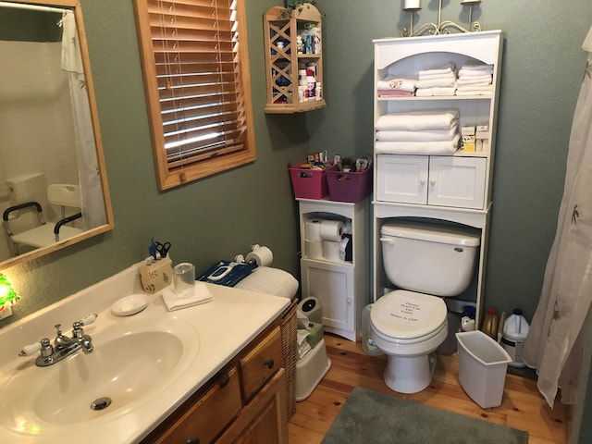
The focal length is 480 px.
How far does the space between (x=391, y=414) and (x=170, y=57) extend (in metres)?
1.80

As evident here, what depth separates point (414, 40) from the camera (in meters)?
2.17

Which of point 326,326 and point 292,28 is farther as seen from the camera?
point 326,326

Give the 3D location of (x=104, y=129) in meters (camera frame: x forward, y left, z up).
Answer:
(1.56, 0.62, 0.30)

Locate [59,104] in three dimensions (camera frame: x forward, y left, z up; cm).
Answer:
(142, 70, 35)

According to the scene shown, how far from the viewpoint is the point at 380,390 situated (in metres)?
2.37

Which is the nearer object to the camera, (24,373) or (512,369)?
(24,373)

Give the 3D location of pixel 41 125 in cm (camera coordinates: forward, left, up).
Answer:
(138, 74, 28)

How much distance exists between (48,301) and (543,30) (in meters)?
2.23

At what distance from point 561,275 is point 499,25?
114cm

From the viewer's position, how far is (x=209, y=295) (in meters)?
1.65

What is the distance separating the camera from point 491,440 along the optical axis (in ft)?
6.63

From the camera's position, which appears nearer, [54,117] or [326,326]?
[54,117]

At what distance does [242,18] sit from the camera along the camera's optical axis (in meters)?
2.10

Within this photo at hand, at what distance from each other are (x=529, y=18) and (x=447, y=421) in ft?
5.99

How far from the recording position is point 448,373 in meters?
2.47

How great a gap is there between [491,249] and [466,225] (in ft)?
0.75

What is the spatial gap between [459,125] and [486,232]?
54cm

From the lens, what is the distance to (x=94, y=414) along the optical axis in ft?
4.25

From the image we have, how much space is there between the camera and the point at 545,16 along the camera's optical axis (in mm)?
2090

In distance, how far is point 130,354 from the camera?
4.84 feet

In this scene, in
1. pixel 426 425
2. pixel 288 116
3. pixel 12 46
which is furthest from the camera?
pixel 288 116

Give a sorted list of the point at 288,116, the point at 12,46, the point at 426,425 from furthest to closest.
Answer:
1. the point at 288,116
2. the point at 426,425
3. the point at 12,46
